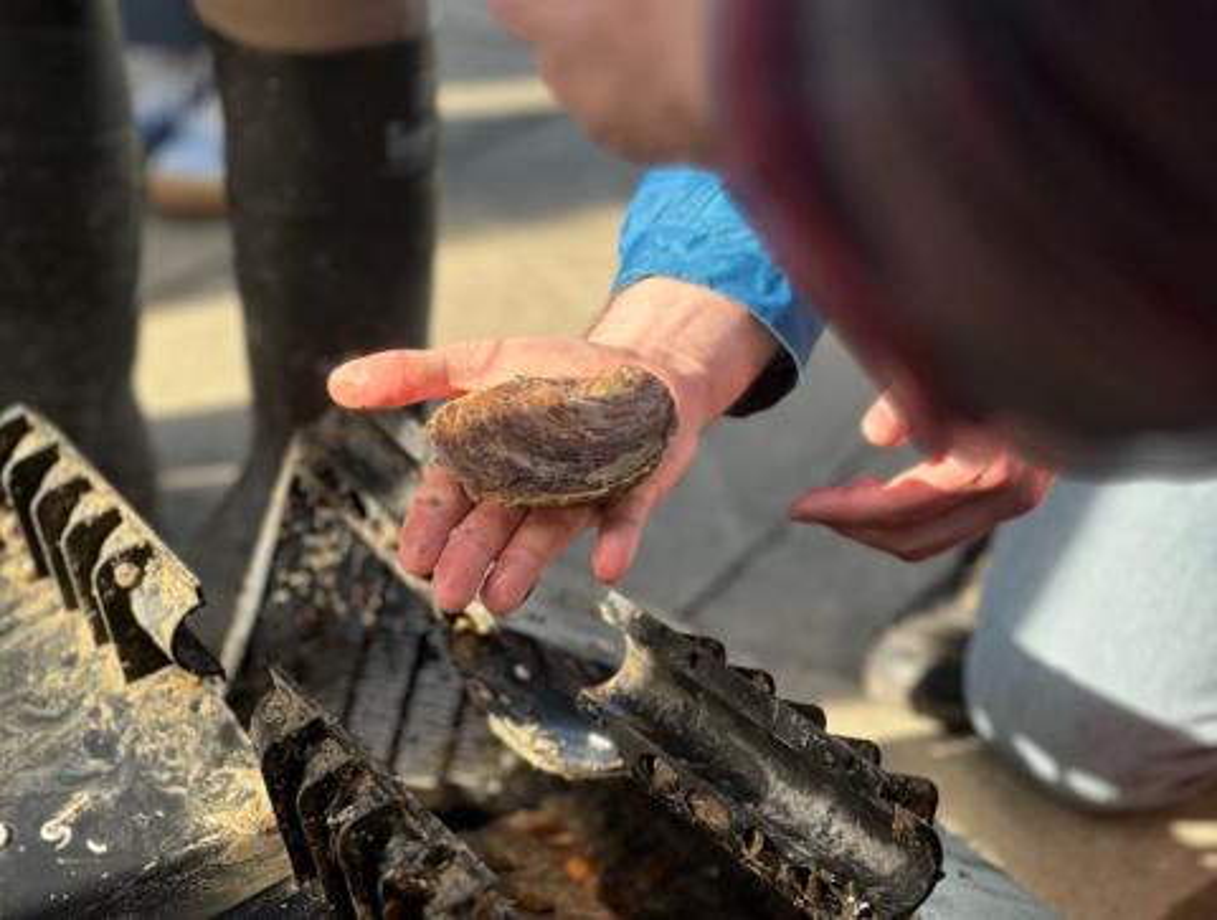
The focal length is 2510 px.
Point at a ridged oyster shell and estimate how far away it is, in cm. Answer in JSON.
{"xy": [556, 437], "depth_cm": 106.3}
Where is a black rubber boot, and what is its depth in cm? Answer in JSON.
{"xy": [320, 244], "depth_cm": 143.5}
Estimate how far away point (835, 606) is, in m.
1.532
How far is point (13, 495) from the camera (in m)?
1.121
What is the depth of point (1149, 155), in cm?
72.3
